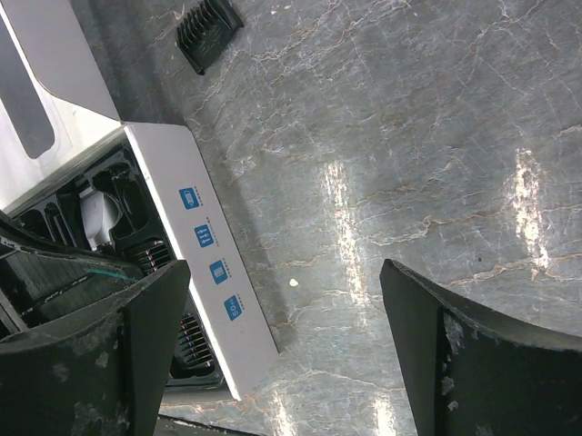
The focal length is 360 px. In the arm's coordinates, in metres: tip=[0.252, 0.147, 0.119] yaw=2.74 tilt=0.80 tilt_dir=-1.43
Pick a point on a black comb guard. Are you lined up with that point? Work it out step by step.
Black comb guard: pixel (211, 24)
Going straight down, the gripper lands at: (359, 220)
Gap right in the picture ~ -0.106 m
Gap up in the picture ~ 0.135 m
Picture right, in the arm's axes = (cos(yaw), sin(yaw)) = (cos(2.74), sin(2.74)) = (-0.920, 0.391)
Picture up, in the arm's axes = (-sin(yaw), cos(yaw)) = (-0.391, -0.920)
Move = gap right * picture right + gap up * picture up = -0.106 * (-0.920, 0.391) + 0.135 * (-0.391, -0.920) = (0.045, -0.166) m
Goal = tip + move = (0.252, 0.147) + (0.045, -0.166) = (0.297, -0.019) m
Length of the move = sqrt(0.045**2 + (-0.166)**2) = 0.172 m
Lined up (within 0.02 m)? 0.172 >= 0.02, so no
